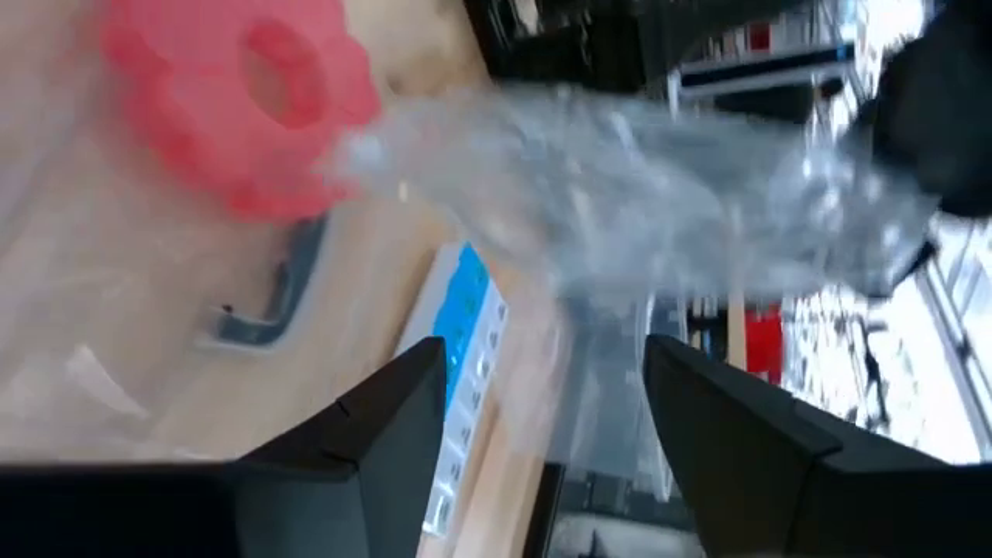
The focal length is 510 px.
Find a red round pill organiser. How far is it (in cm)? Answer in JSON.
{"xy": [239, 152], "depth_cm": 20.2}
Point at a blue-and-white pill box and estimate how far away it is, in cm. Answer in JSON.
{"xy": [459, 312], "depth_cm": 36.2}
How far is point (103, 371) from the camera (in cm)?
18.4
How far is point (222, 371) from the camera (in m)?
0.23
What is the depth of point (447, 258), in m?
0.38
